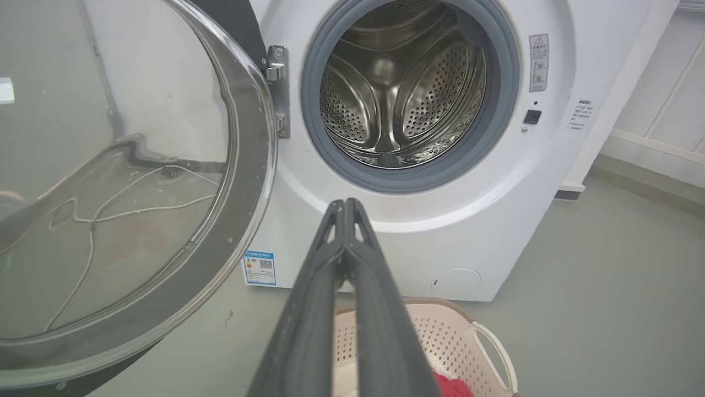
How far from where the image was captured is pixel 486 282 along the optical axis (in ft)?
2.05

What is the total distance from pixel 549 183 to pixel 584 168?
91.0 cm

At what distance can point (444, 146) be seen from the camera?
1.693 ft

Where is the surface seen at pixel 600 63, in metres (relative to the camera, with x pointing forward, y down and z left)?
(0.371, -0.187, -0.363)

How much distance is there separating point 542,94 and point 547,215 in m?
0.81

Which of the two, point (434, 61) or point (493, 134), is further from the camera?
point (434, 61)

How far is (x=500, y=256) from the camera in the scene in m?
0.58

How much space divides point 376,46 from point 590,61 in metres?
0.49

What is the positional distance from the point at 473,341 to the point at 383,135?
60.8cm

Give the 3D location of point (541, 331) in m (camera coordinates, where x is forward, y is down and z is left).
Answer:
(0.631, 0.333, -0.460)

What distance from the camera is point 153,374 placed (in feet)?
1.64

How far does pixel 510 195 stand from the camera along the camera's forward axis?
1.616 feet

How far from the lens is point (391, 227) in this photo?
546 mm

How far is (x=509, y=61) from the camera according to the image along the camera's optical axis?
39.2 centimetres

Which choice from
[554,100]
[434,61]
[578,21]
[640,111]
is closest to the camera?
[578,21]

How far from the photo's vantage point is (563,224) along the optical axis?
39.71 inches

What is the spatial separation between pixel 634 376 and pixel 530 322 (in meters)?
0.23

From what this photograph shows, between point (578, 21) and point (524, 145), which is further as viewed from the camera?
point (524, 145)

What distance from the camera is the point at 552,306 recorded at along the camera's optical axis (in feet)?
2.28

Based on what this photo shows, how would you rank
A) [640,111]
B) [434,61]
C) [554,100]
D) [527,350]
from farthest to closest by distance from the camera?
1. [640,111]
2. [434,61]
3. [527,350]
4. [554,100]

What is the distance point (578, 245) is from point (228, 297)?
1119mm

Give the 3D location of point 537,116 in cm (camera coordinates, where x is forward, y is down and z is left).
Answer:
(43.3, -12.5, -30.7)

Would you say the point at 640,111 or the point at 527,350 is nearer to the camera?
the point at 527,350
